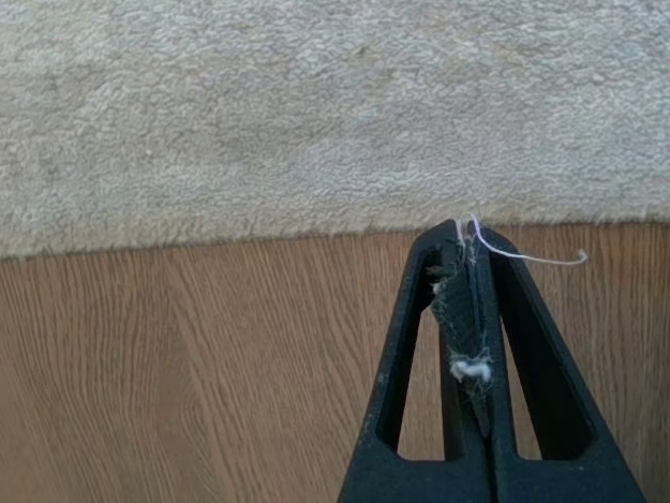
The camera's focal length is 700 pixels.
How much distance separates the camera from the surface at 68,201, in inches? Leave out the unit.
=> 18.9
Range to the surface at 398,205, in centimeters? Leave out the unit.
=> 44.3
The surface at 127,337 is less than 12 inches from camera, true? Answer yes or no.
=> No
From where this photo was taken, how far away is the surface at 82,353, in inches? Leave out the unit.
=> 21.1
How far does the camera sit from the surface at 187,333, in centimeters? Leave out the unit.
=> 51.5
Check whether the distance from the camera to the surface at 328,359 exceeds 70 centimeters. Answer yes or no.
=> No
